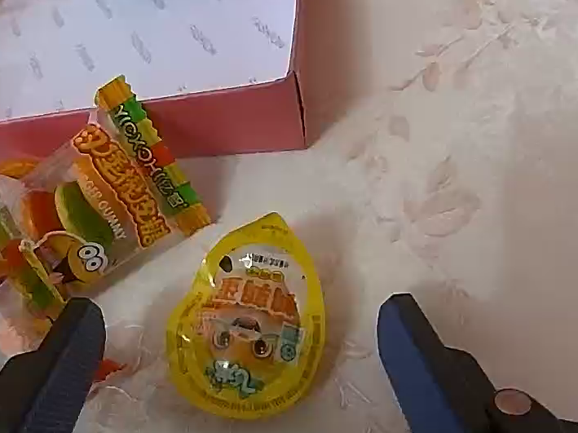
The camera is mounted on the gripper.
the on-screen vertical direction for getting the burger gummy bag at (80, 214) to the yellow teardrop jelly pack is down
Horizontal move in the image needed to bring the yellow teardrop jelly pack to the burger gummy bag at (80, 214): left.
